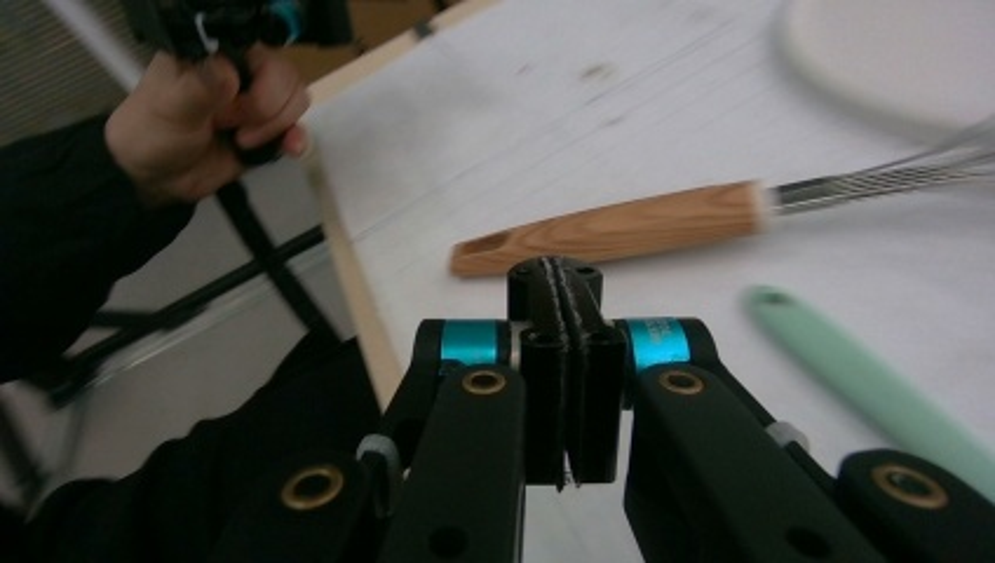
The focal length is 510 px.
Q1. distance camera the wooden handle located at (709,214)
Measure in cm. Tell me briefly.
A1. The camera sees the wooden handle located at (709,214) at a depth of 17.3 centimeters.

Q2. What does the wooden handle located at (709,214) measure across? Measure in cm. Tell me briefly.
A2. The estimated width of the wooden handle located at (709,214) is 2.1 centimeters.

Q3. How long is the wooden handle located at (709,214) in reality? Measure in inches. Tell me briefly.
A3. Along its longest axis, the wooden handle located at (709,214) measures 4.7 inches.

